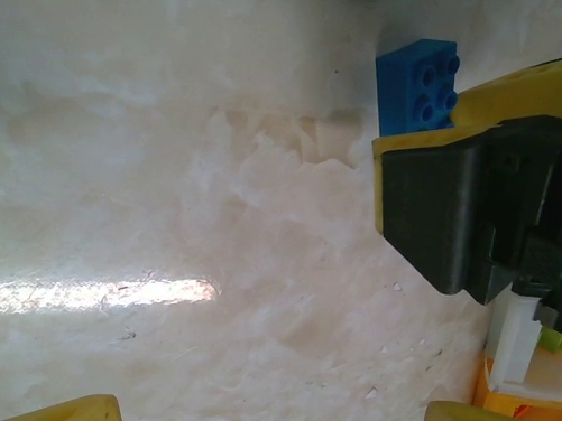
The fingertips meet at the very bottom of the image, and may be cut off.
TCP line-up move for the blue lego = right by 61 mm, then up by 60 mm
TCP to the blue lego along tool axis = 137 mm
